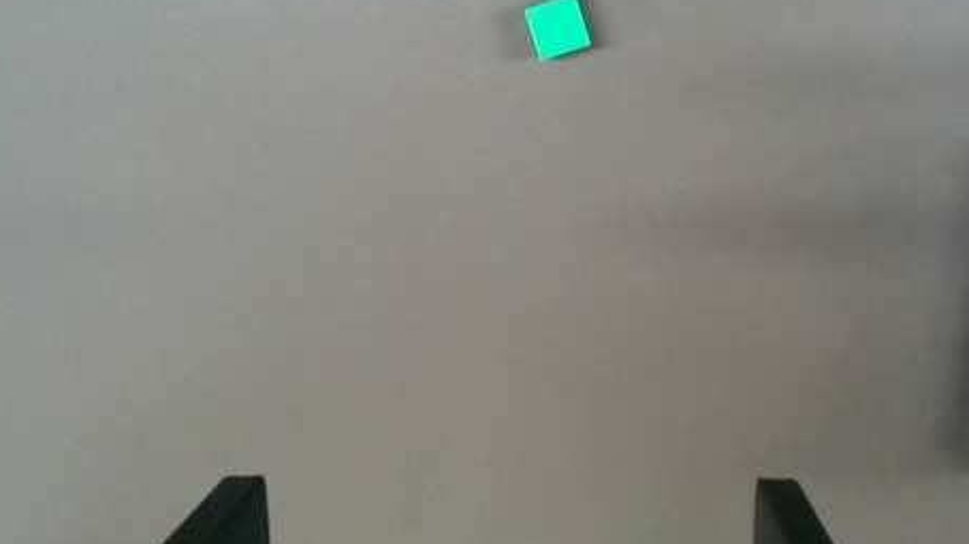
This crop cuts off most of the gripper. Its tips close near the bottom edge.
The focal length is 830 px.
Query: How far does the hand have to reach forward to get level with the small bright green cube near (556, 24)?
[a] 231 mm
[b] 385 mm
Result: b
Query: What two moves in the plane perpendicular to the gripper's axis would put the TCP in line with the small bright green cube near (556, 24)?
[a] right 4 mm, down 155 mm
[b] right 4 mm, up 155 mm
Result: b
